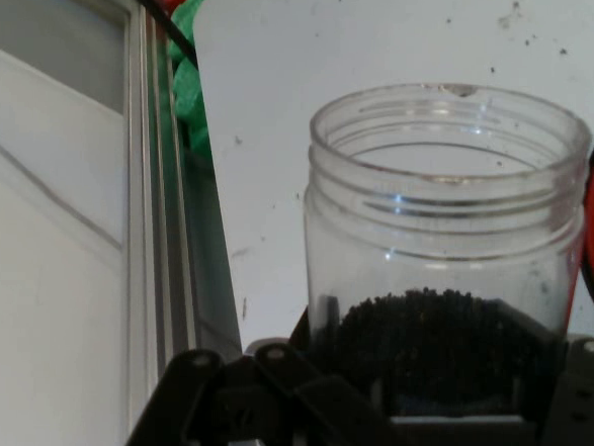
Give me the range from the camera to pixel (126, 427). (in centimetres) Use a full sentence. The range from the camera to pixel (126, 427) is 58.2 cm.
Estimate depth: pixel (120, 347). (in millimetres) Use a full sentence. Pixel (120, 347) sits 661 mm from the camera.
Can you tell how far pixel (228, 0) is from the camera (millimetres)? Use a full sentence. Along the camera's viewing axis, pixel (228, 0) is 745 mm out.
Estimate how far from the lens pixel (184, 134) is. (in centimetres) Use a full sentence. Measured from the camera, pixel (184, 134) is 87.9 cm away.
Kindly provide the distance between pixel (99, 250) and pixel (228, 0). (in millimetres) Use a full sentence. Pixel (99, 250) and pixel (228, 0) are 340 mm apart.
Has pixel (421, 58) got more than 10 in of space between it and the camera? Yes
